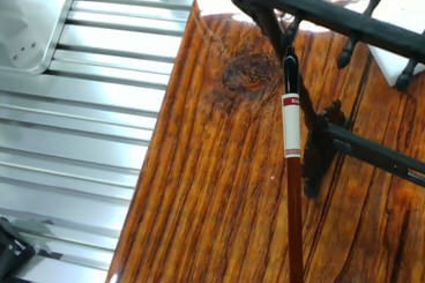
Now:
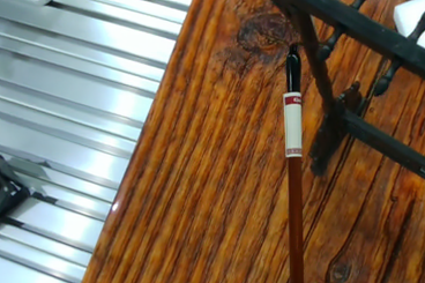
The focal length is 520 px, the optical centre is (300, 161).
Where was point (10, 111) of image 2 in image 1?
[13, 175]
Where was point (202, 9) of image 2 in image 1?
[188, 59]
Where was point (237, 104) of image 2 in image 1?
[228, 141]
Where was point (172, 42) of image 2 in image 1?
[163, 92]
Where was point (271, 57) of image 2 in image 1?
[256, 93]
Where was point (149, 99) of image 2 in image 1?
[145, 147]
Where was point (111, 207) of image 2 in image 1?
[114, 255]
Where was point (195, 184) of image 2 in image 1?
[194, 221]
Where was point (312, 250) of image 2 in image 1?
[315, 271]
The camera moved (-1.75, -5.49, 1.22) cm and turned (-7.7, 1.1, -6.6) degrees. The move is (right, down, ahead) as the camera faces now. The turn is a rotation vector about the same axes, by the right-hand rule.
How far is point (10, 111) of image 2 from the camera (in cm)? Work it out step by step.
Same point in image 1: (13, 175)
Lens distortion: small
Corrected for the turn = (13, 175) rotated by (7.7, -1.1, 6.6) degrees = (1, 70)
Shift in y = 70 - 111 = -41 px
Pixels from centre = 70 - 161 = -91 px
Depth = (focal length · move down - pixels from centre · move ahead) / shift = (520 · (-5.49) - (-91) · 1.22) / (-41) = (-2854.8 - (-111.02)) / (-41) = -2743.78 / (-41) = 66.9 cm
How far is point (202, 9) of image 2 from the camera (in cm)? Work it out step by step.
Same point in image 1: (188, 59)
Lens distortion: small
Corrected for the turn = (188, 59) rotated by (7.7, -1.1, 6.6) degrees = (190, -30)
Shift in y = -30 - 9 = -39 px
Pixels from centre = -30 - 161 = -191 px
Depth = (focal length · move down - pixels from centre · move ahead) / shift = (520 · (-5.49) - (-191) · 1.22) / (-39) = (-2854.8 - (-233.02)) / (-39) = -2621.78 / (-39) = 67.2 cm
